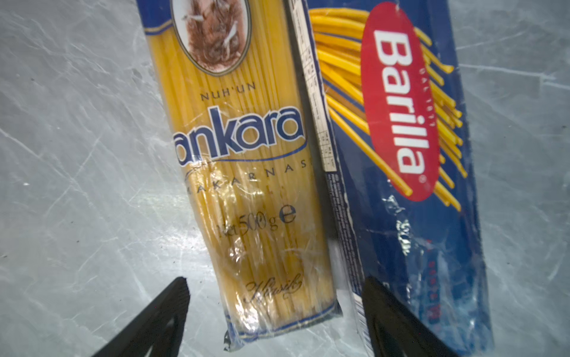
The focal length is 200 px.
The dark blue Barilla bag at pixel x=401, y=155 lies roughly 8.1 centimetres from the fingertips.
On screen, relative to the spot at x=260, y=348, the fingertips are higher.
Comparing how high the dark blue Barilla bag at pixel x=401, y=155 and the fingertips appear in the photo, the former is higher.
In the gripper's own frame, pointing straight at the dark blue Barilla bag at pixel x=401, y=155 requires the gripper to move up.
